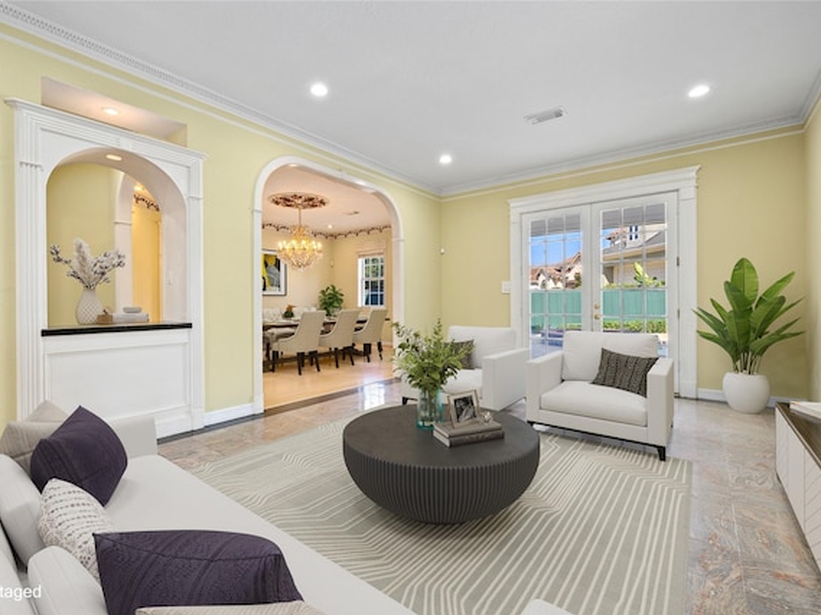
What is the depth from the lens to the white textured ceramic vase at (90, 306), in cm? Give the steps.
Edge pixels: (89, 289), (89, 324)
True span parallel to the image plane ≈ 28.7 cm
Span in pixels = 324 − 289 = 35 px
Focal length ≈ 410 px
Distance = focal length × true span ÷ span in pixels = 410 × 28.7 ÷ 35 = 336.2 cm
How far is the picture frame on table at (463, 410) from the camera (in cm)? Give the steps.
Edge pixels: (460, 392), (466, 423)
True span parallel to the image plane ≈ 17.6 cm
Span in pixels = √((466 − 460)² + (423 − 392)²) = 32 px
Distance = focal length × true span ÷ span in pixels = 410 × 17.6 ÷ 32 = 225.5 cm
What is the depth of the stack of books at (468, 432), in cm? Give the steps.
Edge pixels: (432, 434), (503, 432)
True span parallel to the image plane ≈ 38.1 cm
Span in pixels = √((503 − 432)² + (434 − 432)²) = 71 px
Distance = focal length × true span ÷ span in pixels = 410 × 38.1 ÷ 71 = 220.0 cm
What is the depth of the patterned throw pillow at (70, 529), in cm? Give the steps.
Edge pixels: (51, 479), (98, 581)
True span parallel to the image plane ≈ 27.9 cm
Span in pixels = √((98 − 51)² + (581 − 479)²) = 112 px
Distance = focal length × true span ÷ span in pixels = 410 × 27.9 ÷ 112 = 102.1 cm
